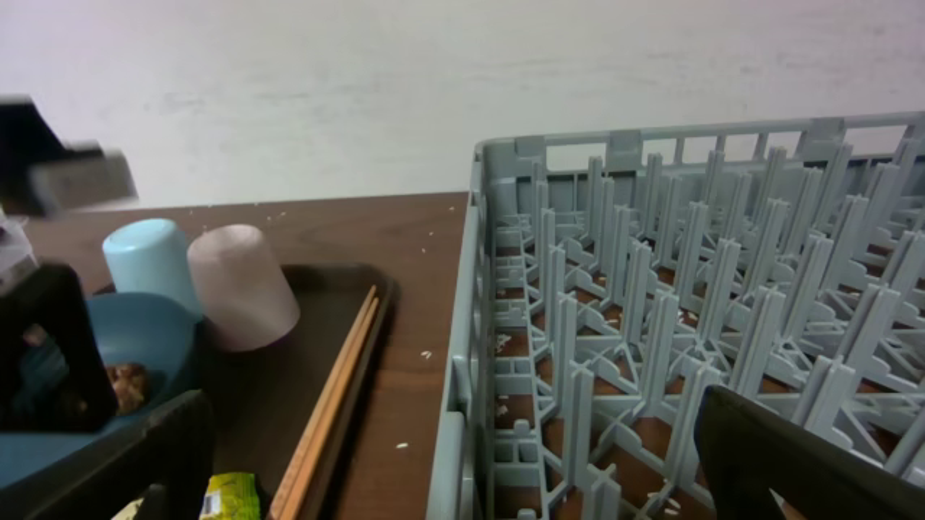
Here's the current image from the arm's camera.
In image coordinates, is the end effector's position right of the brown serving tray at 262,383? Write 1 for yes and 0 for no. 1
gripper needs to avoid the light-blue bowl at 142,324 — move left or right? right
